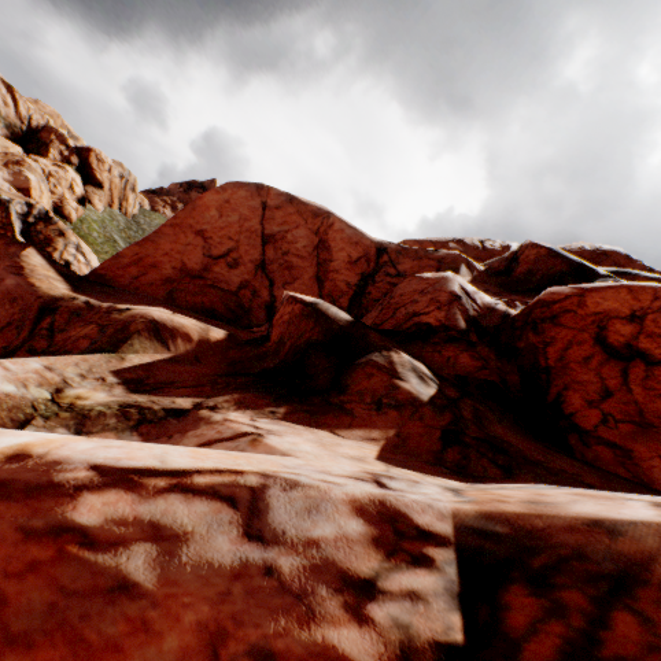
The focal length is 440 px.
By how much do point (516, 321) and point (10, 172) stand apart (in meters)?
41.0

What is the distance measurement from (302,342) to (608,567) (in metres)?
10.9

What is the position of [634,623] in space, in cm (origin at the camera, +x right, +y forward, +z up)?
(220, 320, -213)

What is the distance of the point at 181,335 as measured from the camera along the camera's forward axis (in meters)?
14.1

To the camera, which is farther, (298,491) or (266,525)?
(298,491)

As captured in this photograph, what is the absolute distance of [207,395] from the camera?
36.5ft

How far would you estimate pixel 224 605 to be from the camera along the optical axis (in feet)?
9.82

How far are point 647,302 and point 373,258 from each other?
13.2m

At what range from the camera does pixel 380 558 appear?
377 centimetres

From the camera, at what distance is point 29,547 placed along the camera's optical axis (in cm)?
301

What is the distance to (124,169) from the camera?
55385mm

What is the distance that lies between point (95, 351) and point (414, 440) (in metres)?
9.43

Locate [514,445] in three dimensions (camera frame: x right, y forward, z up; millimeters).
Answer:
(4006, 9685, -2521)

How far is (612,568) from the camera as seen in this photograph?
143 inches

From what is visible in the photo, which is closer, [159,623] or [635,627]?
[159,623]

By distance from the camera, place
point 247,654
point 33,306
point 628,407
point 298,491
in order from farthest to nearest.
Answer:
1. point 33,306
2. point 628,407
3. point 298,491
4. point 247,654

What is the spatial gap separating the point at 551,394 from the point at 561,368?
81cm

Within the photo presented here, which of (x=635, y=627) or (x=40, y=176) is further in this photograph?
(x=40, y=176)

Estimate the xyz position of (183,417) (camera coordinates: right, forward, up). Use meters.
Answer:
(-3.33, 9.64, -1.97)

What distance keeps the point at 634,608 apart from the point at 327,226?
77.1ft

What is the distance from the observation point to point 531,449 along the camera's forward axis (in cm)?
996

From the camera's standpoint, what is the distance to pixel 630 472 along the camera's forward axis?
35.5 ft

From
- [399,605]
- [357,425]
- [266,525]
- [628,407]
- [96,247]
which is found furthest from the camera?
[96,247]
